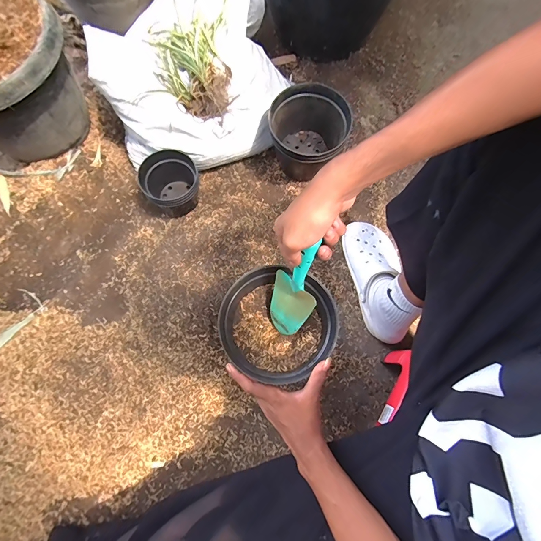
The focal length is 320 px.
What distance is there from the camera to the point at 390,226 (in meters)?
0.557

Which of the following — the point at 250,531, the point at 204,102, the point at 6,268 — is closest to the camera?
the point at 250,531

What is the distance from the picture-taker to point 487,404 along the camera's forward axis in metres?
0.337

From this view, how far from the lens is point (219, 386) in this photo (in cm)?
66.8

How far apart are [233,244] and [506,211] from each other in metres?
0.469

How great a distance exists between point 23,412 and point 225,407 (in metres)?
0.374

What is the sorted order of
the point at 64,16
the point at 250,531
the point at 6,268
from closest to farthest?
the point at 250,531
the point at 6,268
the point at 64,16

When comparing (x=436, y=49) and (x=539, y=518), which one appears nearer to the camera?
(x=539, y=518)

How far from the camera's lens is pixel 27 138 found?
0.677m

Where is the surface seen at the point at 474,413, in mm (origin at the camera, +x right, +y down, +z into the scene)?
(219, 153, 342)

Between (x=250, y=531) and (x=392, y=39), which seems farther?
(x=392, y=39)

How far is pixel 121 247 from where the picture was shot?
2.478 feet

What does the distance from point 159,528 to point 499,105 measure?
2.346 feet

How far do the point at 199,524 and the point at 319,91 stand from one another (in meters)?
0.820

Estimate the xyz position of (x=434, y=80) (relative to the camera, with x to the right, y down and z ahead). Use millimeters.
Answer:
(457, -529, 889)

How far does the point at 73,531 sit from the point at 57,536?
3.4cm

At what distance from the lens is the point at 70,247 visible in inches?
29.60

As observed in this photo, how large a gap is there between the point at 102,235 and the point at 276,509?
664 mm

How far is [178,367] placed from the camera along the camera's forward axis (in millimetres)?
669

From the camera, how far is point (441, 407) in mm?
363

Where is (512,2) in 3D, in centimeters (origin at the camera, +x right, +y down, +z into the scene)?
(67.5, -75.0, 89.2)

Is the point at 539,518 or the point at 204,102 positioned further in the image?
the point at 204,102

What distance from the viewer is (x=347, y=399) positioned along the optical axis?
682 mm
